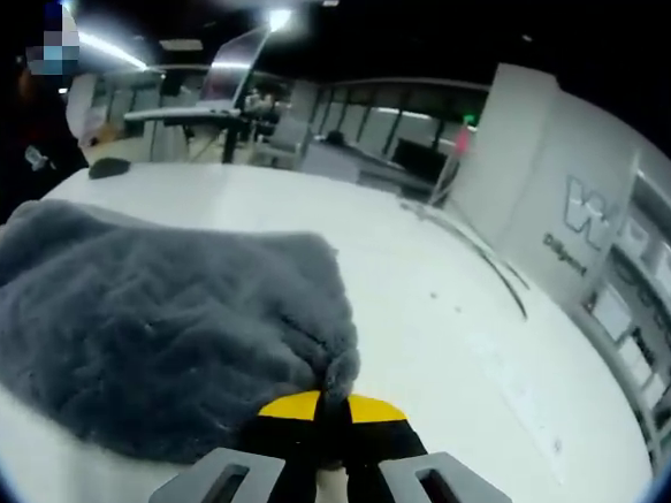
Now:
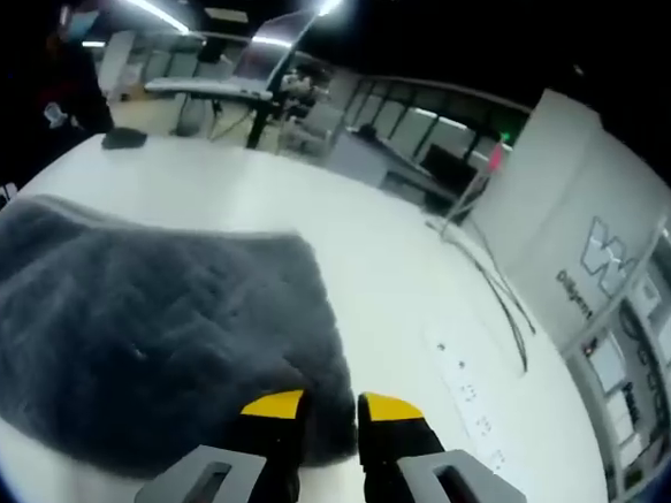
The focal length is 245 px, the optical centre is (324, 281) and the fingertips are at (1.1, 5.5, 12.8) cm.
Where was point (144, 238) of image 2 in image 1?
[164, 233]
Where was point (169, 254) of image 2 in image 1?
[187, 247]
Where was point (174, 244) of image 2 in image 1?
[192, 238]
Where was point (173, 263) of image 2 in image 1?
[189, 254]
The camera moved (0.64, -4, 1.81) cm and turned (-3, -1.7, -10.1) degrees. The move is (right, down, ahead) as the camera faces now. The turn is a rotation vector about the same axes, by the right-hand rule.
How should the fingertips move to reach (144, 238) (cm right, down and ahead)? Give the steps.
In image 1: (164, 233)
Lens distortion: too large to triangulate
Estimated depth ≈ 13.6 cm
Right of the camera ≈ -12.7 cm
Down from the camera ≈ -3.0 cm
From the fingertips = (right, down, depth) − fingertips = (-12.7, -3.0, 13.6) − (1.1, 5.5, 12.8) = (-13.8, -8.5, 0.8) cm
Would closing now pinch that exact spot? no
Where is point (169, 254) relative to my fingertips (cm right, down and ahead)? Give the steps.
In image 1: (187, 247)
Lens distortion: too large to triangulate
Estimated depth ≈ 13.9 cm
Right of the camera ≈ -10.3 cm
Down from the camera ≈ -1.8 cm
From the fingertips = (right, down, depth) − fingertips = (-10.3, -1.8, 13.9) − (1.1, 5.5, 12.8) = (-11.4, -7.3, 1.1) cm
Would closing now pinch that exact spot? no
